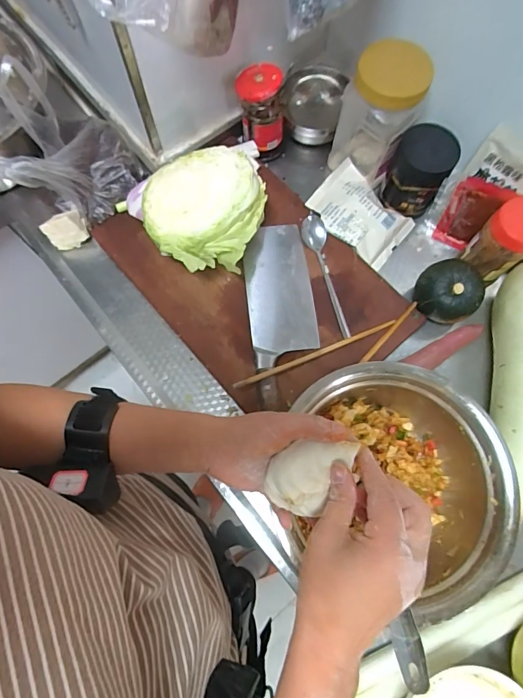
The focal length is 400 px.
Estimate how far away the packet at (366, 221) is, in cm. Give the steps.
Edge pixels: (323, 181), (394, 249)
Real size ≈ 14.6 cm
Size in the image = √((394 - 323)² + (249 - 181)²) = 98 px
Depth = focal length × real size / size in the image = 400 × 14.6 / 98 = 59.6 cm
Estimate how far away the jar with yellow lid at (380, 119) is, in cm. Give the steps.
Edge pixels: (414, 43), (359, 172)
Real size ≈ 18.9 cm
Size in the image = √((414 - 359)² + (172 - 43)²) = 140 px
Depth = focal length × real size / size in the image = 400 × 18.9 / 140 = 54.0 cm
